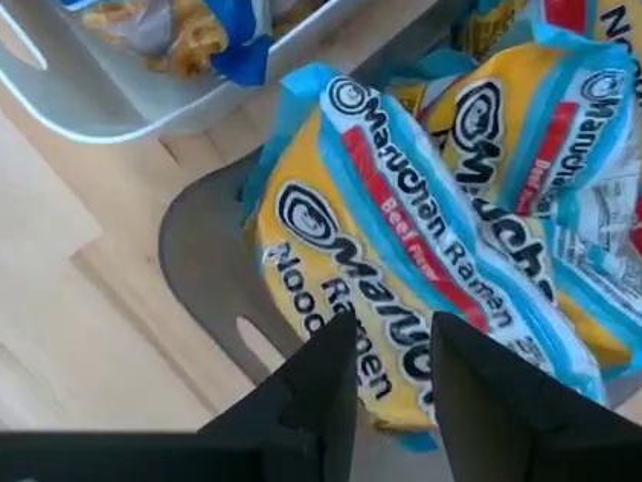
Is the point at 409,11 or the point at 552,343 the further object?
the point at 409,11

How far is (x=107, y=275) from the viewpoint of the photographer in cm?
22.6

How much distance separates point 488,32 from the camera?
0.587 feet

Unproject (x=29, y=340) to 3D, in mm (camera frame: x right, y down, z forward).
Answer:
(-132, 46, 228)

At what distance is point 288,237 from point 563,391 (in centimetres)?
9.0

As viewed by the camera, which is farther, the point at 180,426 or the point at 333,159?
the point at 180,426

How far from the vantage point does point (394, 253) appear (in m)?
0.12

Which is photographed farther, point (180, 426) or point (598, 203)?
point (180, 426)

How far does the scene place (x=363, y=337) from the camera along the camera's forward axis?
138mm

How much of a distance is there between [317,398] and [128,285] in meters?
0.18

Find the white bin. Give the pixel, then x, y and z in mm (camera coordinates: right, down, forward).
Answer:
(84, 64), at (-101, -75, 215)

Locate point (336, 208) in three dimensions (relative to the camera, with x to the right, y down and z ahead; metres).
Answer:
(0.004, -0.008, 0.123)

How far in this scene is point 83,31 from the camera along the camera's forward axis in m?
0.21

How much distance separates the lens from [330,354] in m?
0.08

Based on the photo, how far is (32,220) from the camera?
22.2 cm

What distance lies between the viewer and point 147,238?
0.735 feet

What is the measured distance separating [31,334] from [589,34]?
9.95 inches

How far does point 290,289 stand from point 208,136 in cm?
10.2
